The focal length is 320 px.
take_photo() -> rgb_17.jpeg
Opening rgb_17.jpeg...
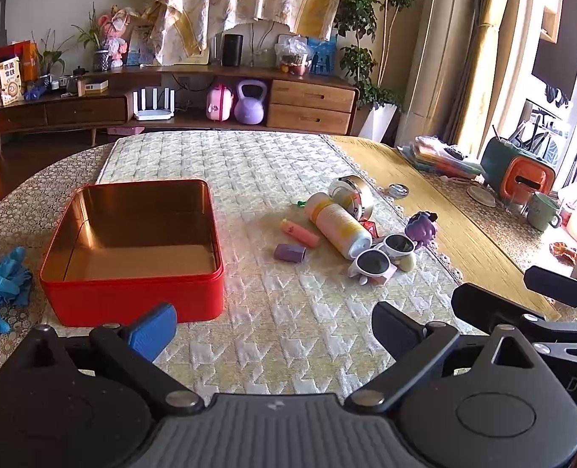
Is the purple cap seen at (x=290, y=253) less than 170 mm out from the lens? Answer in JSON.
{"value": false}
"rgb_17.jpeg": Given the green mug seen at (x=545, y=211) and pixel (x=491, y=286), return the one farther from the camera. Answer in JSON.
{"value": "green mug seen at (x=545, y=211)"}
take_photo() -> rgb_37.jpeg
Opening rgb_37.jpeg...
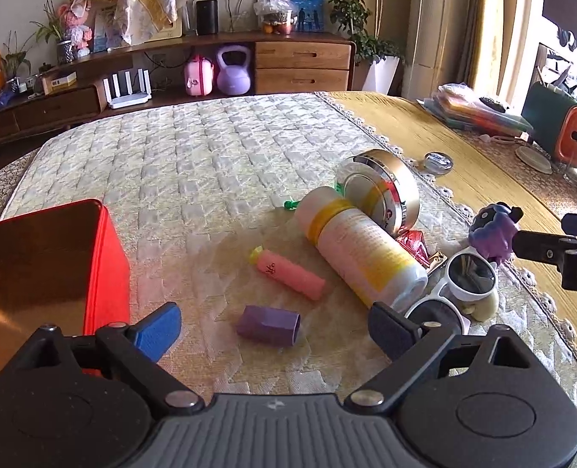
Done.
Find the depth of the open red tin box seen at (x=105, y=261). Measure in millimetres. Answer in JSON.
{"value_mm": 171}
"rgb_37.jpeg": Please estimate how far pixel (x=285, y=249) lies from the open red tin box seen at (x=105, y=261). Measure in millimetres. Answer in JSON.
{"value_mm": 140}
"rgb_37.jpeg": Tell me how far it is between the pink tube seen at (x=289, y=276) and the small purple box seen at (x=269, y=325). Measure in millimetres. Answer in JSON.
{"value_mm": 46}
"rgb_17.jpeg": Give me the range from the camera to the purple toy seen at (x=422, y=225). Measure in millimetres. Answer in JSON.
{"value_mm": 432}
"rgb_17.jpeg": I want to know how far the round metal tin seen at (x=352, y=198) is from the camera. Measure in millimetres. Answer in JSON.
{"value_mm": 441}
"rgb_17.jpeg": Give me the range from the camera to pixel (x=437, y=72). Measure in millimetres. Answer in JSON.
{"value_mm": 1609}
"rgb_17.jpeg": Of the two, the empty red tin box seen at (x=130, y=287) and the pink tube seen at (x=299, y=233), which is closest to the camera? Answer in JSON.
{"value": "empty red tin box"}
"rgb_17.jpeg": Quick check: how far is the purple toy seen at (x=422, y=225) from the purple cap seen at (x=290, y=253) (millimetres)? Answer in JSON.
{"value_mm": 201}
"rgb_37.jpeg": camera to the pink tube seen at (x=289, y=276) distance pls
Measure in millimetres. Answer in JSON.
{"value_mm": 221}
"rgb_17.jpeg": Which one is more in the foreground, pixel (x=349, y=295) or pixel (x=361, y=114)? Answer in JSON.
{"value": "pixel (x=349, y=295)"}
